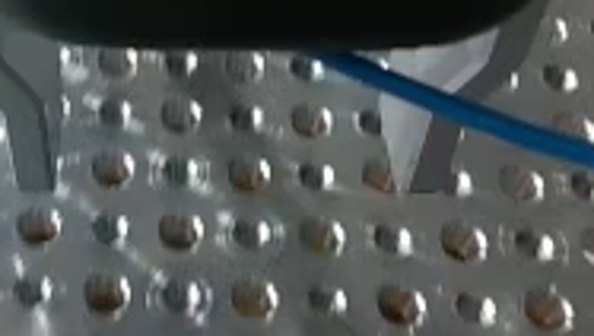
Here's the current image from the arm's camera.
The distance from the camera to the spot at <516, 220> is 20.6 cm.
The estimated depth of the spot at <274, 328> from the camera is 18.5 cm.
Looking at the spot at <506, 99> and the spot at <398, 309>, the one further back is the spot at <506, 99>.
